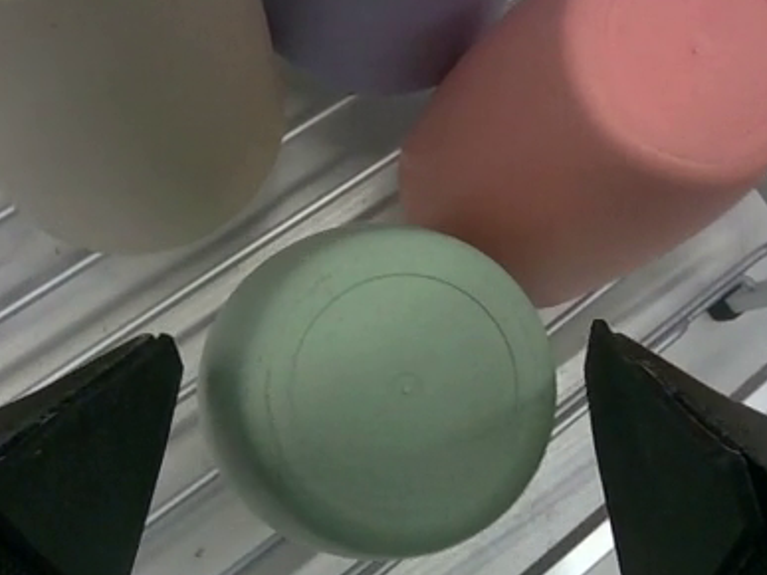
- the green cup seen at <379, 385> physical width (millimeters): 60
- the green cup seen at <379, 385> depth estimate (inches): 4.8
